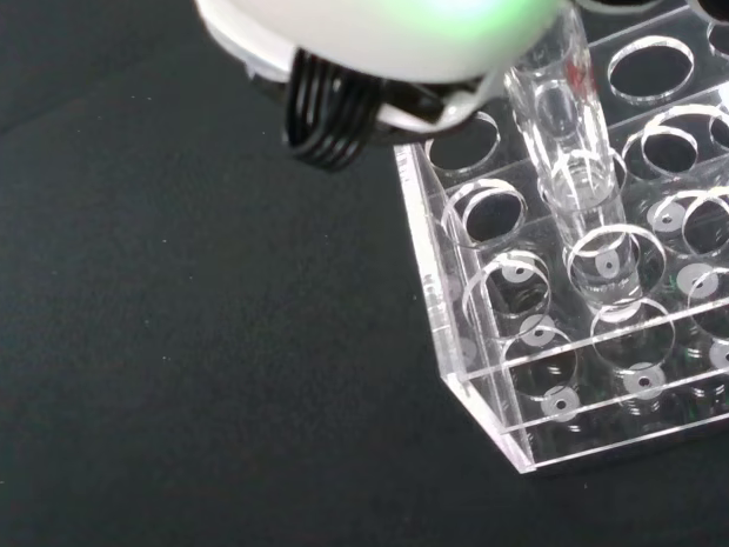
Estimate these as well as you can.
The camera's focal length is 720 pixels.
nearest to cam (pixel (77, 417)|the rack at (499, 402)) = the rack at (499, 402)
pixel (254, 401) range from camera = 26 cm
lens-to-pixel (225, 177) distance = 33 cm
